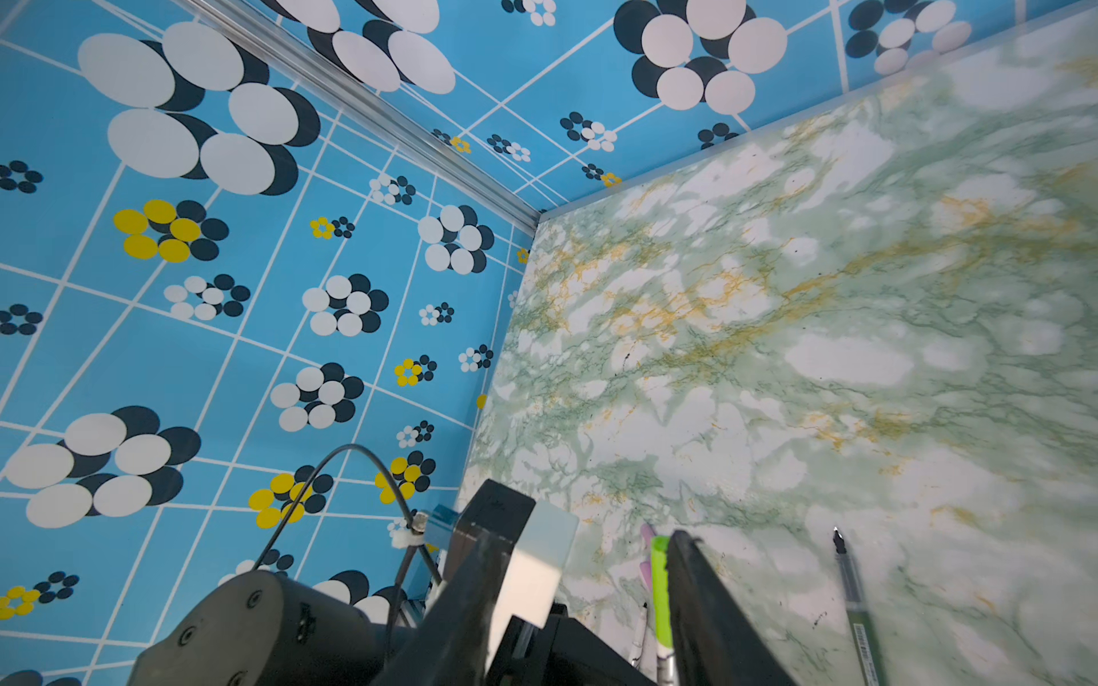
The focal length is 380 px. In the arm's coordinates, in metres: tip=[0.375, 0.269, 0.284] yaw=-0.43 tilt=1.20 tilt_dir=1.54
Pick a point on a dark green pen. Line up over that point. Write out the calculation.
Dark green pen: pixel (863, 632)
Spot straight below the gripper: (856, 575)
Error right in the image ≈ -0.005 m
Error up in the image ≈ -0.028 m
Image right, in the arm's axes = (cos(yaw), sin(yaw)) = (cos(-0.43), sin(-0.43)) = (0.909, -0.417)
Image up, in the arm's axes = (-sin(yaw), cos(yaw)) = (0.417, 0.909)
Move = error right × image right + error up × image up = -0.005 × (0.909, -0.417) + (-0.028) × (0.417, 0.909) = (-0.016, -0.023) m
New position = tip + move = (0.375, 0.269) + (-0.016, -0.023) = (0.359, 0.246) m
Distance to move = √((-0.016)² + (-0.023)²) = 0.028 m
Lined up already (within 0.02 m)? 0.028 ≥ 0.02, so no
